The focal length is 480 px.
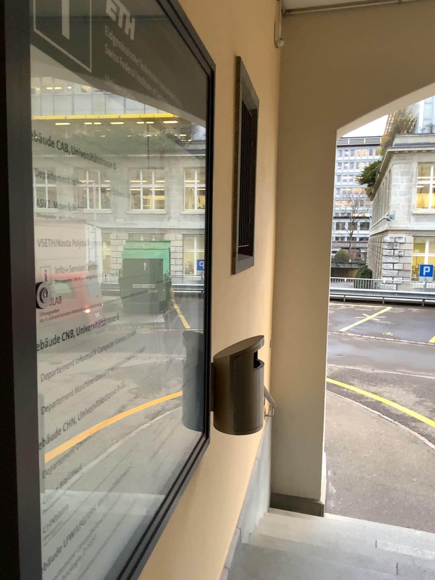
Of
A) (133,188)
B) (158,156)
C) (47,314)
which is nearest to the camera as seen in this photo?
(47,314)

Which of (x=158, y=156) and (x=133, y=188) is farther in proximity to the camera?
(x=158, y=156)

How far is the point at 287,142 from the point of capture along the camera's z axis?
156 inches

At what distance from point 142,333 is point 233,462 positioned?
150 cm

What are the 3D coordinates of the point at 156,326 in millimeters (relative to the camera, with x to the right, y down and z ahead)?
(-130, 92, 1036)

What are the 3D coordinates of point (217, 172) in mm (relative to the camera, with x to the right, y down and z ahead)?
(3, -417, 1794)

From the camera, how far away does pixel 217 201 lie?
5.92ft

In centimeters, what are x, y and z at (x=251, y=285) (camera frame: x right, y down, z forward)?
(20, 1, 278)

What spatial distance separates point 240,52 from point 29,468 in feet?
7.21

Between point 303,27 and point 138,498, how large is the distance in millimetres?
3908

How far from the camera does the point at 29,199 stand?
0.52 m

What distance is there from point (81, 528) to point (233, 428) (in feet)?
3.17

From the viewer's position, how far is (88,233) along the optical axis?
719 mm

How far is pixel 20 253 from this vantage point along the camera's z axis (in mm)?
513

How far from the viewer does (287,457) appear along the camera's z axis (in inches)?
164

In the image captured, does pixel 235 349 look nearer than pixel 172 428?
No

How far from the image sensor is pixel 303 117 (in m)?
3.91

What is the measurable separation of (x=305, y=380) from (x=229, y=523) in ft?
6.91

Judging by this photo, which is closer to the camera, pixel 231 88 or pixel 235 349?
pixel 235 349

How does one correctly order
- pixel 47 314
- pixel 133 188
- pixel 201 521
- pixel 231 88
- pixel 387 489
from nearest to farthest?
pixel 47 314 → pixel 133 188 → pixel 201 521 → pixel 231 88 → pixel 387 489

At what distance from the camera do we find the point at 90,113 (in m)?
0.72

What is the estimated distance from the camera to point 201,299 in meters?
1.41

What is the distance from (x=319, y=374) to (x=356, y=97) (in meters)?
2.27
